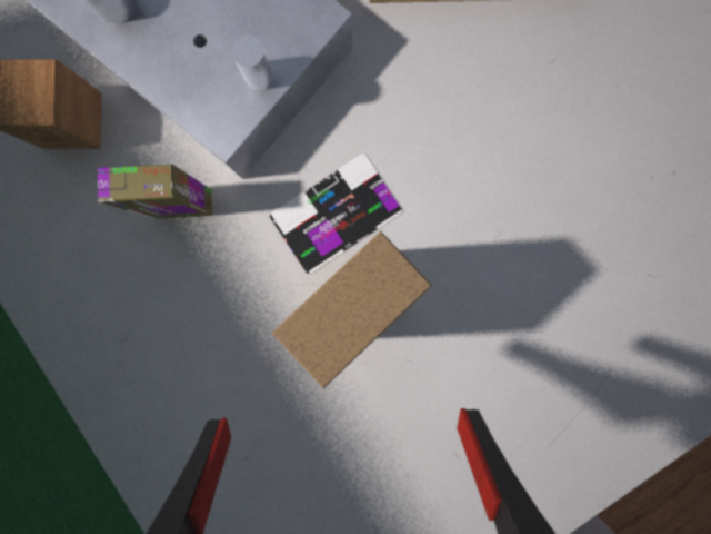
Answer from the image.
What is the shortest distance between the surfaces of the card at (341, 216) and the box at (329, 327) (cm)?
1
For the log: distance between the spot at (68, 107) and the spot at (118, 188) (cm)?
8
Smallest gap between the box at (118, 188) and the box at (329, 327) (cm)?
10
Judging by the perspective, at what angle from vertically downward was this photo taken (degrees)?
2
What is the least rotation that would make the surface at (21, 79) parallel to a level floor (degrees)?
0
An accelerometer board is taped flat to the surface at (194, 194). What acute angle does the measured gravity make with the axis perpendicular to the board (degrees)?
90
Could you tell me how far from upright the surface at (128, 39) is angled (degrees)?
90
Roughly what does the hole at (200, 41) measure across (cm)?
1
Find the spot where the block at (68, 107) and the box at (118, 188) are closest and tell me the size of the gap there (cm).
5
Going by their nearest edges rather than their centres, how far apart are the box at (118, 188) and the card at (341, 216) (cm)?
4
